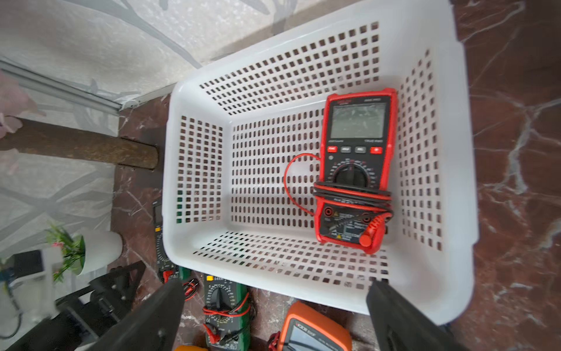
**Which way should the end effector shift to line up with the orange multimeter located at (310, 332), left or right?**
Right, that's it.

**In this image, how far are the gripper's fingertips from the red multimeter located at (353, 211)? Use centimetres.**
Looks like 14.9cm.

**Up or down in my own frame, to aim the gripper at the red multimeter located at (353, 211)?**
Go down.

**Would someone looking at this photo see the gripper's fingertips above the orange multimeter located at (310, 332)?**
Yes.

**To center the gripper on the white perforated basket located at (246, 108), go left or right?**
Left for the white perforated basket located at (246, 108).

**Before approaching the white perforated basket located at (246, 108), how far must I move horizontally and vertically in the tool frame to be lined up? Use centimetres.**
Move the gripper 5.2cm left and 3.2cm up.

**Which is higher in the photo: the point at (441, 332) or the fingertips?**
The fingertips are higher in the photo.

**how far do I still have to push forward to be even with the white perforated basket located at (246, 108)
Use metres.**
That'd be 0.297m.

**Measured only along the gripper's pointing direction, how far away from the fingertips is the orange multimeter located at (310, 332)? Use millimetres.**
73mm from the fingertips.

